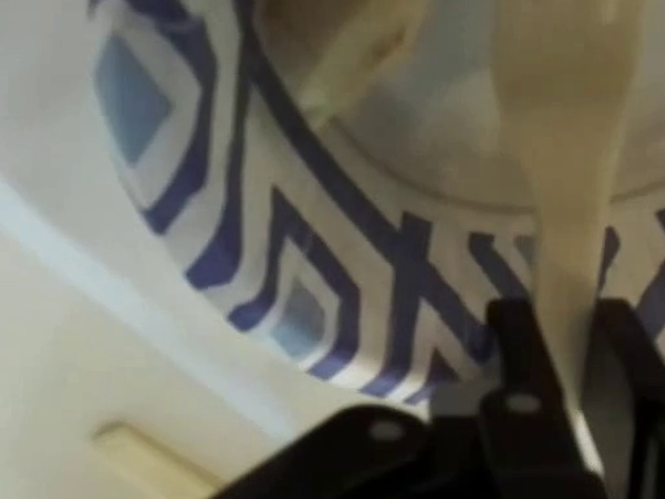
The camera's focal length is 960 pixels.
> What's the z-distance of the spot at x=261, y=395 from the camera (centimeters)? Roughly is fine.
21
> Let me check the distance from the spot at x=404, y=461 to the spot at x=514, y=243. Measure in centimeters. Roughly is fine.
8
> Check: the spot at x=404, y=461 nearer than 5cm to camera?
no
